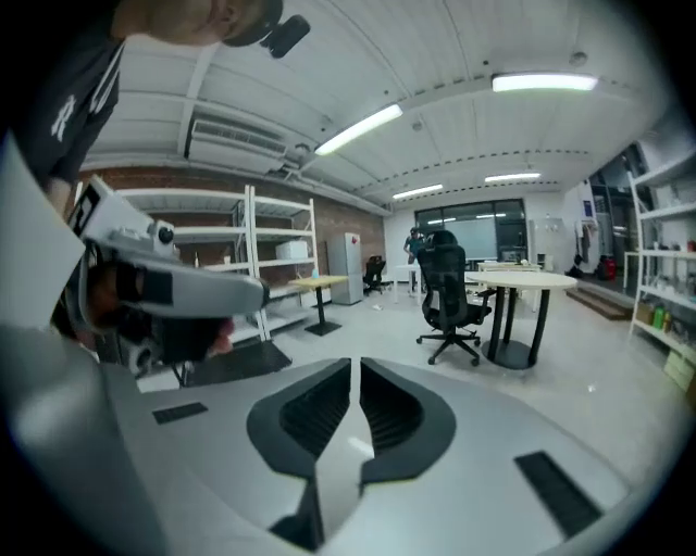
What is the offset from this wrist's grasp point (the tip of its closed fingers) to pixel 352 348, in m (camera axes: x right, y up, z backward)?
(0.014, -0.735, -1.711)

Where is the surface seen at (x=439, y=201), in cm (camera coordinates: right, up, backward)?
(297.3, 267.1, -489.4)

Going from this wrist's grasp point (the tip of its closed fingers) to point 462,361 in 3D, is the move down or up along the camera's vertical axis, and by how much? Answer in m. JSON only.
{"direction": "down", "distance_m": 0.720}

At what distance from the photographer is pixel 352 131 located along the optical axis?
5.303ft

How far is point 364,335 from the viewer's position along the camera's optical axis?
83.61 inches

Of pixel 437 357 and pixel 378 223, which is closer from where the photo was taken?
pixel 437 357

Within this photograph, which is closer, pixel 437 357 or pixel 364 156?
pixel 437 357

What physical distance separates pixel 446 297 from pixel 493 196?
5.202m

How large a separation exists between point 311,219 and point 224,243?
144.0 centimetres

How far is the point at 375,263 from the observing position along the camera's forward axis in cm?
407.1

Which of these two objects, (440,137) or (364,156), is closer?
(440,137)

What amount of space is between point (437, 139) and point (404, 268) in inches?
100.14

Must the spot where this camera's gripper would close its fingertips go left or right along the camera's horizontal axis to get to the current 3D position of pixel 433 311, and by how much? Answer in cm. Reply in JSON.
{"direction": "right", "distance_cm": 75.0}

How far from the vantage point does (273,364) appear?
1.213 m

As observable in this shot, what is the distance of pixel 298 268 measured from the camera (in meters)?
3.233

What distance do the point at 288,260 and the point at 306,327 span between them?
1.076m

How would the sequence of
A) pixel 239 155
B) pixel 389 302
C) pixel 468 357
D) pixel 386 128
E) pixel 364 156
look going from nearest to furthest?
pixel 468 357, pixel 239 155, pixel 386 128, pixel 364 156, pixel 389 302

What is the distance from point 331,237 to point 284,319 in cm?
235.0

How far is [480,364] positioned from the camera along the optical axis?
3.905 feet

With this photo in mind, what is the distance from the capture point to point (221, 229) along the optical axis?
1548mm

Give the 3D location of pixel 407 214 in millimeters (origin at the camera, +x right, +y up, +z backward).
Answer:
(2011, 2398, -5618)

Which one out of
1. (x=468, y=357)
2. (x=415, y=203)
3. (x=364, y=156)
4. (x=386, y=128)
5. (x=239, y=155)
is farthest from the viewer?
(x=415, y=203)

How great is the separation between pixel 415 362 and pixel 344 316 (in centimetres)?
166.1

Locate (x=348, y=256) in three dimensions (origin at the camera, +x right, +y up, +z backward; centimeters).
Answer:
(-7.8, 49.2, -347.6)

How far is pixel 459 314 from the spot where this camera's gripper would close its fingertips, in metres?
1.411

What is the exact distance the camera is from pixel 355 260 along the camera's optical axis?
12.054 feet

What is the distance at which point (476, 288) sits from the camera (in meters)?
4.163
